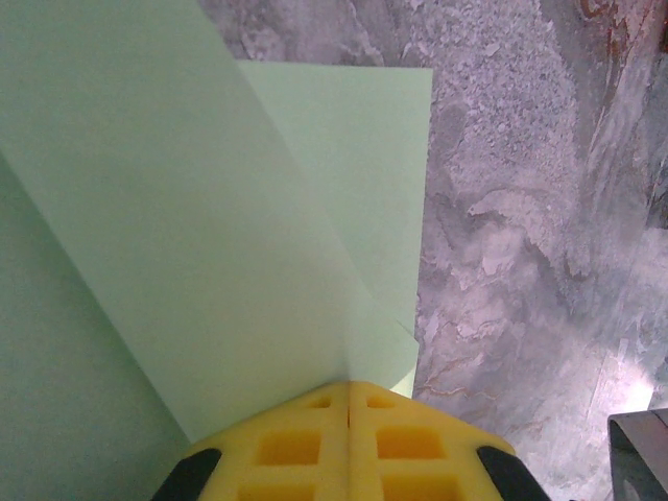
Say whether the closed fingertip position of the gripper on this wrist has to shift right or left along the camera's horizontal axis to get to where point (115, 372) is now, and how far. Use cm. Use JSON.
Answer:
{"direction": "left", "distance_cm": 3.3}

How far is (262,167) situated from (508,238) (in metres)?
0.093

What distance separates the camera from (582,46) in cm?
12.9

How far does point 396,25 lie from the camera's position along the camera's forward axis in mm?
76

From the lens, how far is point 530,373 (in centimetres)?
17.5

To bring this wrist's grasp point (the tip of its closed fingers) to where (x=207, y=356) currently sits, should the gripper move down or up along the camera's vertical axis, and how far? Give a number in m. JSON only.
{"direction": "up", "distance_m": 0.018}

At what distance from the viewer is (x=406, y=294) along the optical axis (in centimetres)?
9.9

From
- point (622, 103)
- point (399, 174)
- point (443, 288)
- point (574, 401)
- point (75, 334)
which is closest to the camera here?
point (75, 334)

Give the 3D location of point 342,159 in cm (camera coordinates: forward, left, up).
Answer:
(7.5, -0.1, 1.7)

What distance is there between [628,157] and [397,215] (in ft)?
0.532

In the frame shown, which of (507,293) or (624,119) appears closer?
(507,293)

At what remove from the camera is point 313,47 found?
0.066m

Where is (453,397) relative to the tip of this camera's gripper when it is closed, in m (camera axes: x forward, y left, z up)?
(0.039, -0.036, -0.012)

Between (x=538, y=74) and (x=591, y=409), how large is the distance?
0.252 m

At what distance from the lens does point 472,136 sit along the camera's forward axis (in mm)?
102

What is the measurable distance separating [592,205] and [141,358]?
0.593ft

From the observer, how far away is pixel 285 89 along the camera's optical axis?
0.064 metres

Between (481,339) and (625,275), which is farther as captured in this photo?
(625,275)

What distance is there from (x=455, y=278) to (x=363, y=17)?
0.231ft

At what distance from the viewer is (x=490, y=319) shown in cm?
13.5

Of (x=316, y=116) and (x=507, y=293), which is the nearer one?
(x=316, y=116)

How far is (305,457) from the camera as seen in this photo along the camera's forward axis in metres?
0.072

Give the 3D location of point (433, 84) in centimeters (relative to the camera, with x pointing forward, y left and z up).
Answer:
(8.7, -2.0, 3.6)

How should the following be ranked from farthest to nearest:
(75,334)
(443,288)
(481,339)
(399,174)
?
(481,339)
(443,288)
(399,174)
(75,334)

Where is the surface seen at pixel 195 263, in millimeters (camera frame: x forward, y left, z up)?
(61, 21, -2)

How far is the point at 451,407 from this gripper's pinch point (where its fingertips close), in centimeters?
5.6
